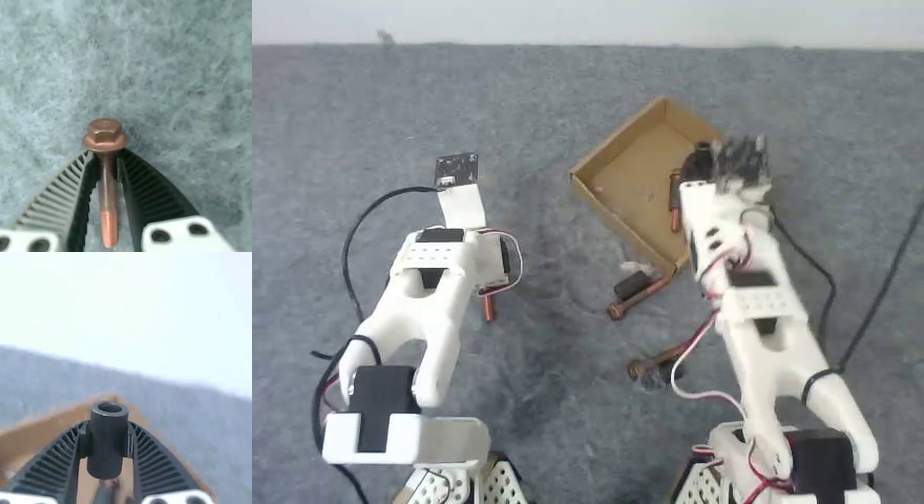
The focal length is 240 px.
Operator: Quick one: depth of the spot at column 163, row 412?
[1] 20.0 inches
[2] 8.4 inches
[3] 13.0 inches
[4] 31.0 inches
Robot: [3]
Operator: Range to the spot at column 184, row 449?
[1] 23.5 inches
[2] 11.8 inches
Robot: [2]
Operator: Tell me how far it is between the cardboard box near column 12, row 449 and the spot at column 179, row 407.
[1] 8.8 inches
[2] 18.4 inches
Robot: [1]
Operator: depth of the black sleeve near column 106, row 441
[1] 11.3 inches
[2] 4.4 inches
[3] 7.0 inches
Robot: [2]
Operator: Depth of the cardboard box near column 12, row 449 from the viewer?
[1] 13.0 inches
[2] 8.5 inches
Robot: [2]
Operator: Distance of the spot at column 61, row 457 from camera < 7 inches?
[1] Yes
[2] No
Robot: [1]
Operator: Let me know the depth of the spot at column 60, row 314.
[1] 129.4 inches
[2] 13.3 inches
[3] 60.7 inches
[4] 28.5 inches
Robot: [2]
Operator: From where this photo was taken, how far away is the spot at column 83, row 367?
[1] 8.9 inches
[2] 41.8 inches
[3] 25.0 inches
[4] 14.9 inches
Robot: [4]
